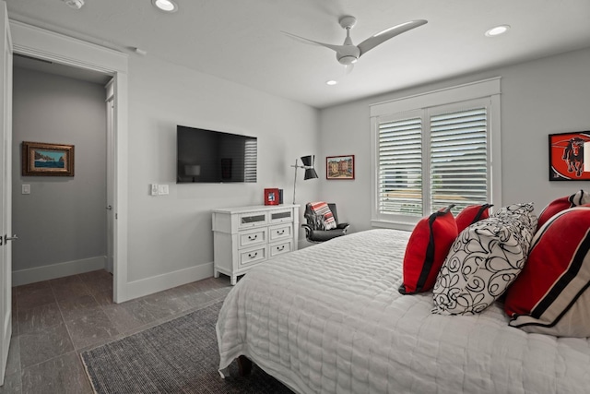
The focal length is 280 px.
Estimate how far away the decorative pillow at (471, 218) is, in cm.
178.8
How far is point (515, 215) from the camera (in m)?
1.490
